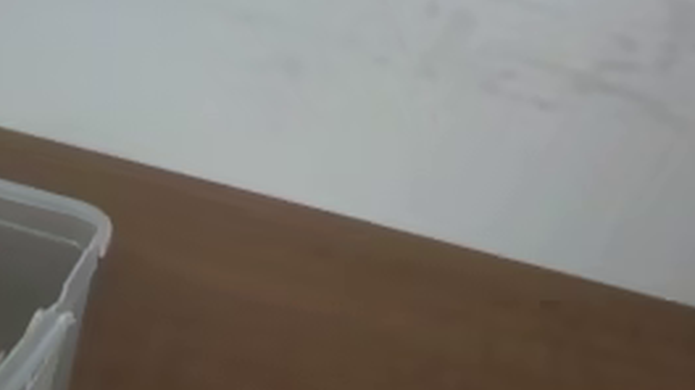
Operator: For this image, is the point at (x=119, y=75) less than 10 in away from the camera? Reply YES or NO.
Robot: NO.
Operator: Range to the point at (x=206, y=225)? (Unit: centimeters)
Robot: Roughly 57.0 cm.
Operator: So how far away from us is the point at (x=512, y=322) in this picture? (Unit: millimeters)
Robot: Roughly 555 mm.
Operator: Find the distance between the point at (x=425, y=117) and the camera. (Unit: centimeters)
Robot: Roughly 62.5 cm.
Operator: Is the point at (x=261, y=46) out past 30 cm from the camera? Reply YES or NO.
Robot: YES.
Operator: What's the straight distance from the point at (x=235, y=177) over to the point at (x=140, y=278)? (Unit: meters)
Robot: Roughly 0.181 m.
